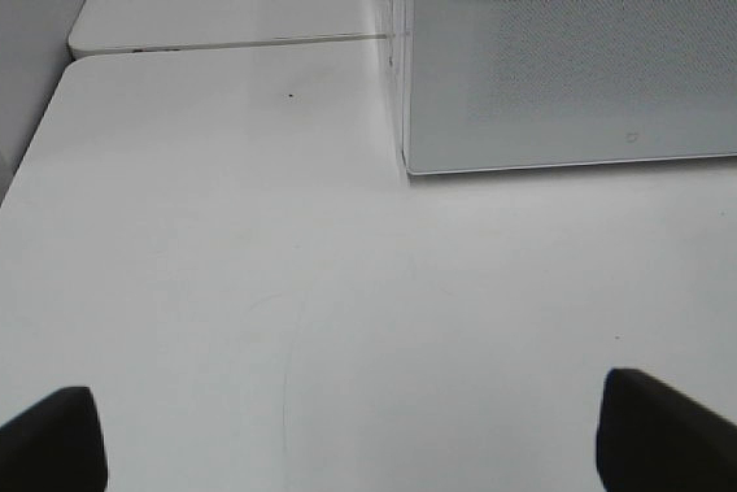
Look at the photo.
Q: What distance along the pointing axis separates the jaws from the microwave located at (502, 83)?
[A] 6cm
[B] 11cm
[C] 21cm
[D] 38cm
A: D
Q: For the fingers to point straight at the microwave, how much horizontal and vertical travel is needed?
[A] right 11cm, down 4cm
[B] left 11cm, up 4cm
[C] right 11cm, up 4cm
[D] left 11cm, down 4cm
A: C
